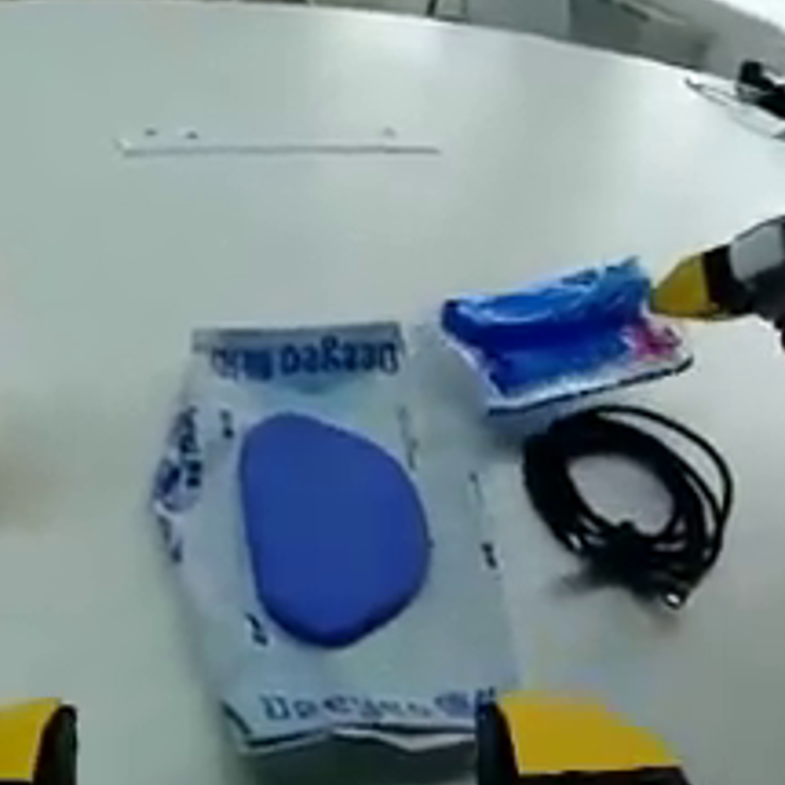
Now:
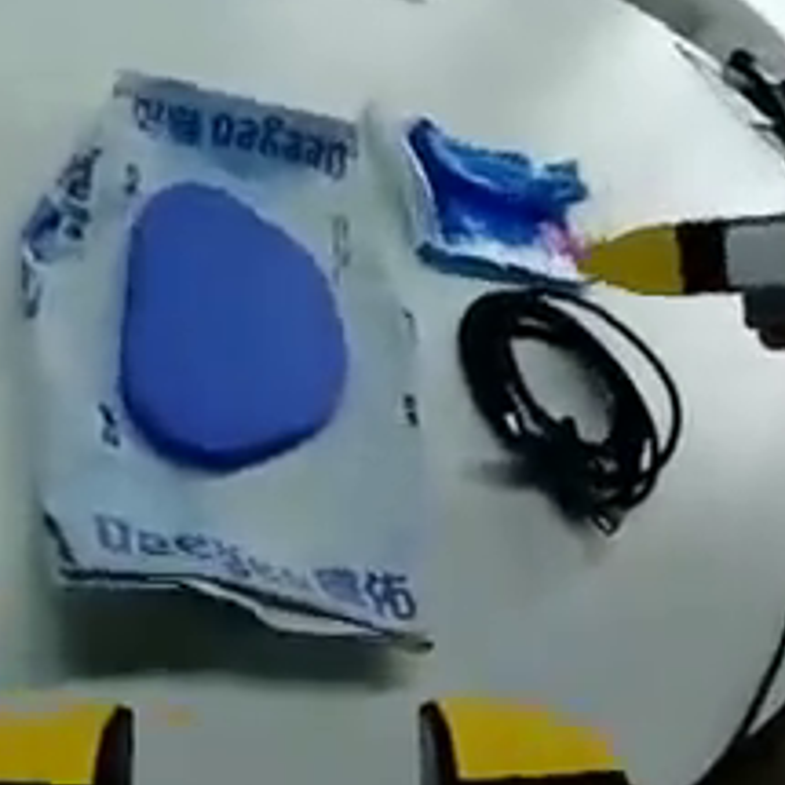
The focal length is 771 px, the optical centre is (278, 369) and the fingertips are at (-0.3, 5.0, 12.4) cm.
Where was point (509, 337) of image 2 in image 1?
[566, 463]
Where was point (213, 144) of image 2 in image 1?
[284, 374]
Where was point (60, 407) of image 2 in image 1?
[215, 624]
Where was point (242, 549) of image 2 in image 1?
[374, 697]
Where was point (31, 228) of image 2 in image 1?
[158, 487]
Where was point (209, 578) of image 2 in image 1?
[352, 725]
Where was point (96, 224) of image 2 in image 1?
[209, 470]
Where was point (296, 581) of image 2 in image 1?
[420, 711]
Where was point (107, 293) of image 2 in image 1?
[232, 525]
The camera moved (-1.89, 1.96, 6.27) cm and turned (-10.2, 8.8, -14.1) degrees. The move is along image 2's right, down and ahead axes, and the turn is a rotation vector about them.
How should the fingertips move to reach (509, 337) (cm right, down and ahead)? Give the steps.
In image 1: (566, 463)
Lens distortion: too large to triangulate
Depth by eye: about 30.4 cm
Right of the camera: about 9.4 cm
Down from the camera: about -1.3 cm
From the fingertips = (right, down, depth) - fingertips = (9.4, -1.3, 30.4) - (-0.3, 5.0, 12.4) = (9.7, -6.3, 18.0) cm
Would the fingertips close on that exact spot? no
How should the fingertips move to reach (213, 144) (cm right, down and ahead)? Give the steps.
In image 1: (284, 374)
Lens distortion: too large to triangulate
Depth by eye: about 28.7 cm
Right of the camera: about -2.5 cm
Down from the camera: about -8.7 cm
From the fingertips = (right, down, depth) - fingertips = (-2.5, -8.7, 28.7) - (-0.3, 5.0, 12.4) = (-2.2, -13.7, 16.3) cm
Would the fingertips close on that exact spot? no
